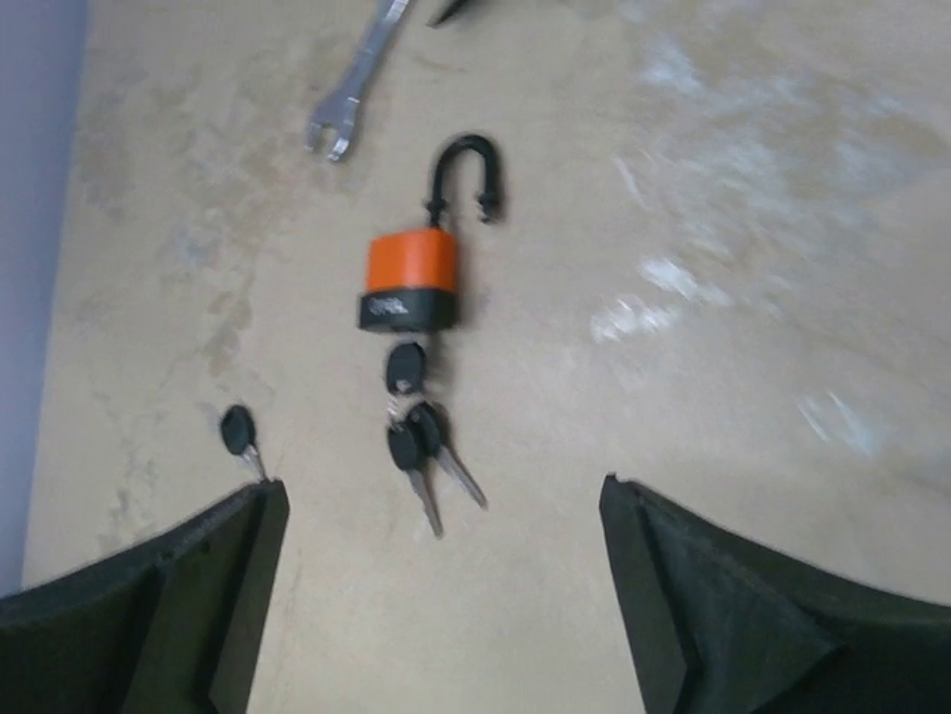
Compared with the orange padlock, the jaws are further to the right in the image.
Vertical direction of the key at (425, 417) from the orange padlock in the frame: down
